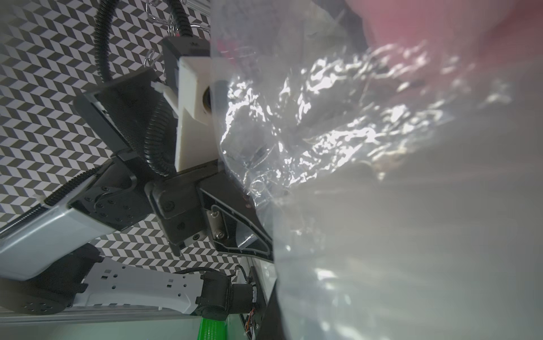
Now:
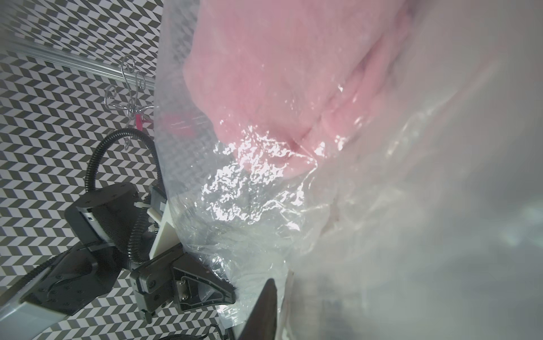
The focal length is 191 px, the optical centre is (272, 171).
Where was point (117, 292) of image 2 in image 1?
[147, 225]
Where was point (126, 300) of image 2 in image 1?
[155, 233]
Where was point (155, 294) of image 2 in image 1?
moved
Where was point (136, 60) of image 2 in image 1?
out of view
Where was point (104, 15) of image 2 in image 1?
out of view
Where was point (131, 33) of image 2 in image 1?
out of view
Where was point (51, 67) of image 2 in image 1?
out of view
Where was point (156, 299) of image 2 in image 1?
moved
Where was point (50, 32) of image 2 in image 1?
out of view
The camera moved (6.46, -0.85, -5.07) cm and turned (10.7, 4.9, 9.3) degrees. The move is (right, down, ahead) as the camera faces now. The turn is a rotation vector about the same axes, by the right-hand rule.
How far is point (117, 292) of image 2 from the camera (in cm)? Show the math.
Same point in image 1: (147, 225)
Lens distortion: small, but non-square pixels can throw off triangulation
Depth ≈ 59.3 cm
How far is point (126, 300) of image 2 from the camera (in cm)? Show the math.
Same point in image 1: (155, 233)
Lens distortion: small, but non-square pixels can throw off triangulation
Depth ≈ 60.7 cm
